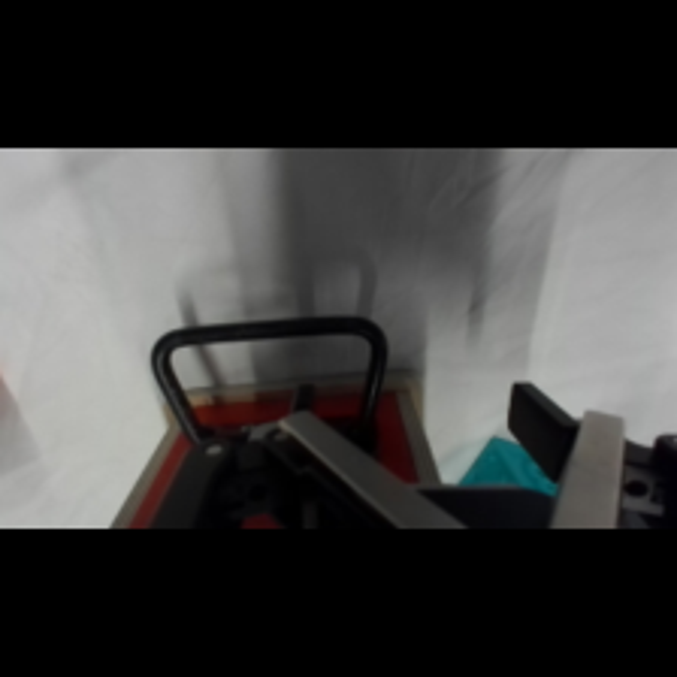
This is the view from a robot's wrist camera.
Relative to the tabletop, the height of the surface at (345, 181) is 0.0 cm.
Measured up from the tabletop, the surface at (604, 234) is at 0.0 cm.
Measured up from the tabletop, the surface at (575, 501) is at 13.9 cm.
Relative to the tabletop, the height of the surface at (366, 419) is 5.1 cm.
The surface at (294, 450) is 11.1 cm above the tabletop.
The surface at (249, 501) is 11.6 cm above the tabletop.
